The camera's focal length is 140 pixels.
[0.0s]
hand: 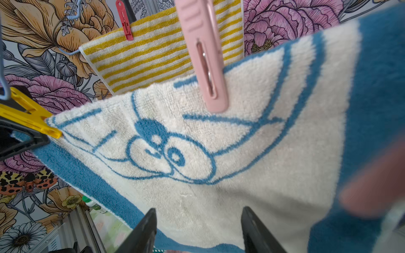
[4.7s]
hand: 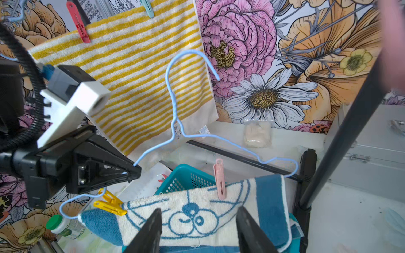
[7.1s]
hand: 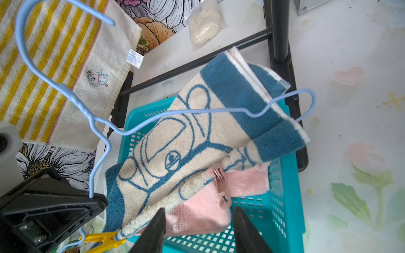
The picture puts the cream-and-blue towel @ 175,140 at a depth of twenty-six centimetres.
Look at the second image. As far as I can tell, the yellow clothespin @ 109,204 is twenty-three centimetres from the camera.
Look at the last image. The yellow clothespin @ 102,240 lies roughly nineteen centimetres from the fingertips.
